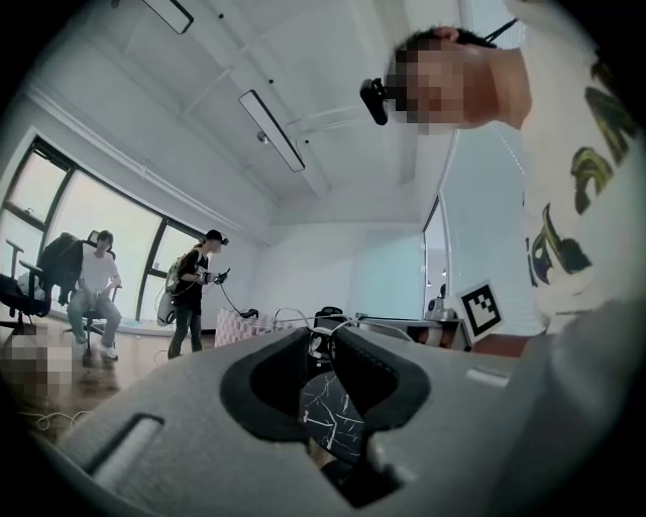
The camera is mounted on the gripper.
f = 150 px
Does the camera see the point at x=408, y=300 at a greater distance than the point at x=462, y=257? -> yes
Next, the distance between the point at x=462, y=257 and the point at x=403, y=269. Report lengths in meters. -> 1.33
For this photo, is the point at x=296, y=182 or the point at x=403, y=269 closer to the camera? -> point at x=403, y=269
Distance of the point at x=276, y=196 from the lens? Report lengths in meters. -> 3.71
From this vantage point, how far off is the point at x=327, y=253? Report lengths in meters. -> 2.95
Please determine how far apart the point at x=276, y=196 and the point at x=327, y=253 are. Report lengths in meters. -> 2.14
